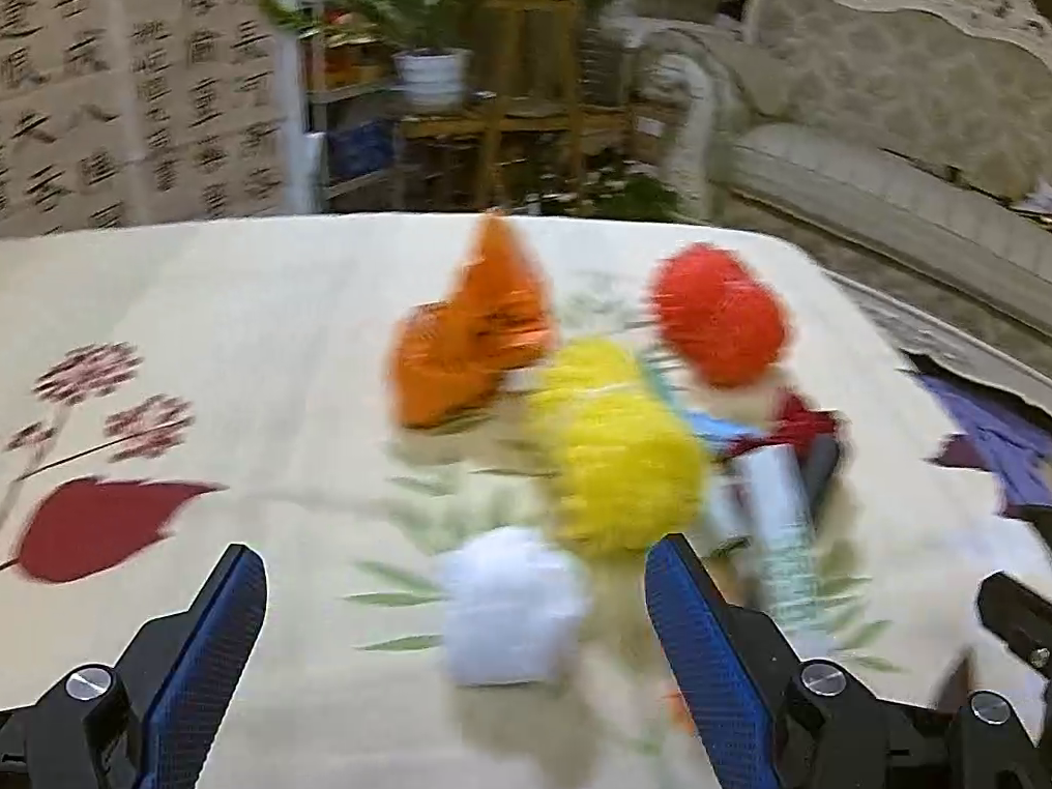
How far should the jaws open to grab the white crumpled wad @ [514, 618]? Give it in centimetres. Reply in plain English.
The white crumpled wad @ [514, 618] has a width of 3.9 centimetres.

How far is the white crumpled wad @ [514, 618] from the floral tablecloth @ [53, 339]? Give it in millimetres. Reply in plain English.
The vector from the white crumpled wad @ [514, 618] to the floral tablecloth @ [53, 339] has a length of 299 millimetres.

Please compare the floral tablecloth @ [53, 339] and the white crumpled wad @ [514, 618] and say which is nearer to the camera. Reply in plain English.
Of the floral tablecloth @ [53, 339] and the white crumpled wad @ [514, 618], the shallower in depth is the white crumpled wad.

